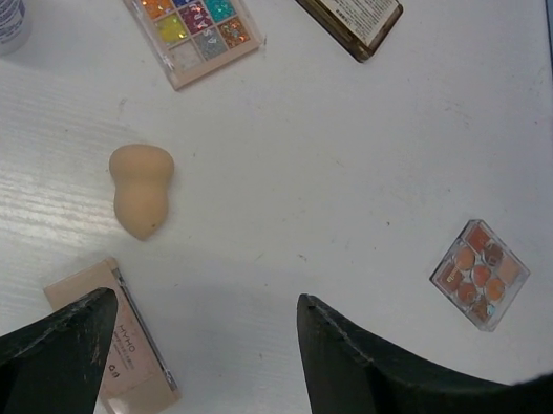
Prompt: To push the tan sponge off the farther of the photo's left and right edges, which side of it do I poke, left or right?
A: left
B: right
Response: A

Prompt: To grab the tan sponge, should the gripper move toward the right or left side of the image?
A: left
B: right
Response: A

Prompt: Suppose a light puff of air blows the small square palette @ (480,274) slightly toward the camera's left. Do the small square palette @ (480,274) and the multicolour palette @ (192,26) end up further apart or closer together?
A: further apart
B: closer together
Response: B

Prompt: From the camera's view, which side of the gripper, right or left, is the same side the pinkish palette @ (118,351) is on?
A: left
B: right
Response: A

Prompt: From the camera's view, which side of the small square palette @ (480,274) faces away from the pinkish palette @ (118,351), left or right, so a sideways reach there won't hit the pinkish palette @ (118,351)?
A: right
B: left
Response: A

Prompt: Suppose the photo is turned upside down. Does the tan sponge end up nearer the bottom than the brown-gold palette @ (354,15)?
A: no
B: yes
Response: A

